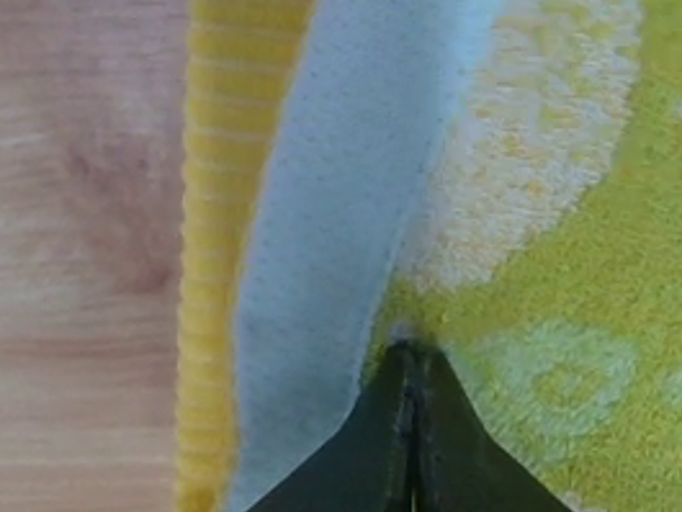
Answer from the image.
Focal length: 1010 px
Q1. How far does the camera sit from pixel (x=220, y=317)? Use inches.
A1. roughly 5.5 inches

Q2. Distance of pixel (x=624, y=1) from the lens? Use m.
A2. roughly 0.119 metres

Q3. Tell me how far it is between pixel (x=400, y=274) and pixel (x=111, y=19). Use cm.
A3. roughly 4.9 centimetres

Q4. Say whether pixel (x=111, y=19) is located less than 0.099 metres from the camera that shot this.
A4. no

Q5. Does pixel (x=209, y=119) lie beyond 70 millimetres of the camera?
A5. yes

